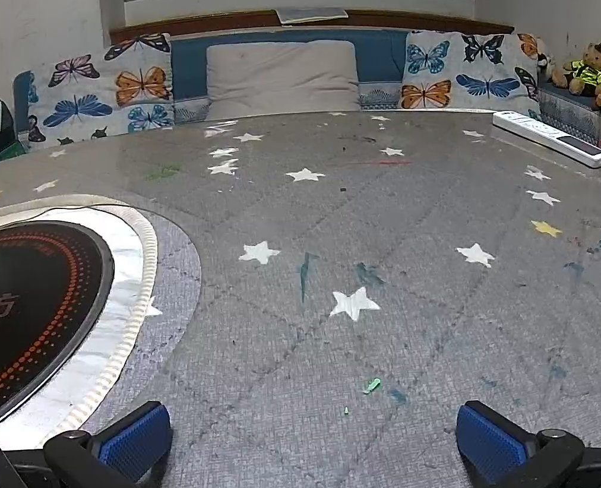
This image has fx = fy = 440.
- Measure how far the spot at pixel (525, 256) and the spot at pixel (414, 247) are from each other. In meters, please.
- about 0.068 meters
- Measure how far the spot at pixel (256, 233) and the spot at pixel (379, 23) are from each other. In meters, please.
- about 2.006 meters
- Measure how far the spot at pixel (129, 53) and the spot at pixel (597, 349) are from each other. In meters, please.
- about 1.792 meters
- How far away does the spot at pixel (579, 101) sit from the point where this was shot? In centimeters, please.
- about 144.1 centimeters
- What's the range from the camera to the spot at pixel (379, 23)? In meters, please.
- about 1.930 meters
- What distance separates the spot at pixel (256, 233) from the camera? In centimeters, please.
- about 27.1 centimeters
